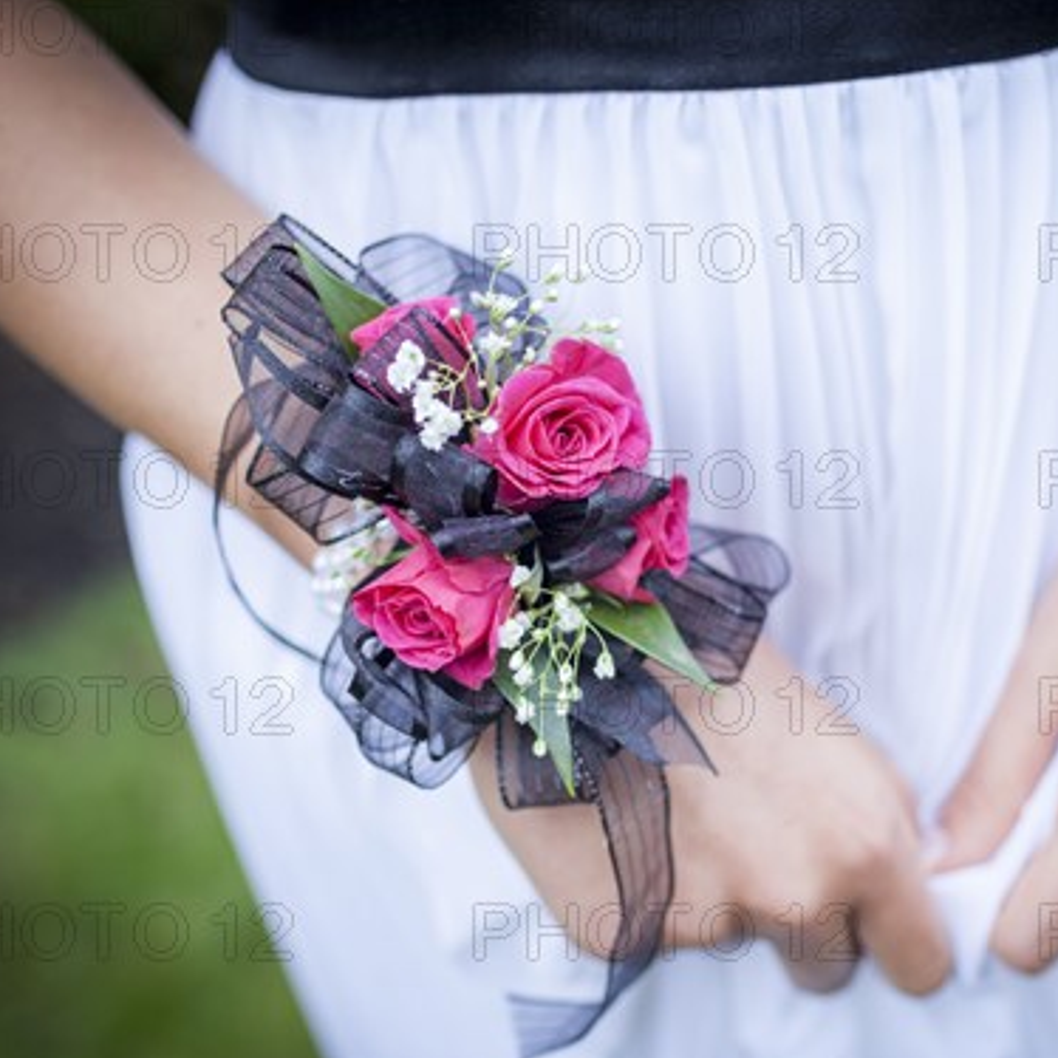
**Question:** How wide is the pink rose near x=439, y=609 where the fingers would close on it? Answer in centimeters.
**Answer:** I'd put it at 3.0 centimeters.

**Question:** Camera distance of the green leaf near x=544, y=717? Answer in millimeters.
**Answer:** It's about 575 millimeters away.

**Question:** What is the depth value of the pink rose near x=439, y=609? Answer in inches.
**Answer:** Depth: 22.0 inches.

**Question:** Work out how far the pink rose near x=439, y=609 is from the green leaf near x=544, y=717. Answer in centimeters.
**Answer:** Just about 3.7 centimeters.

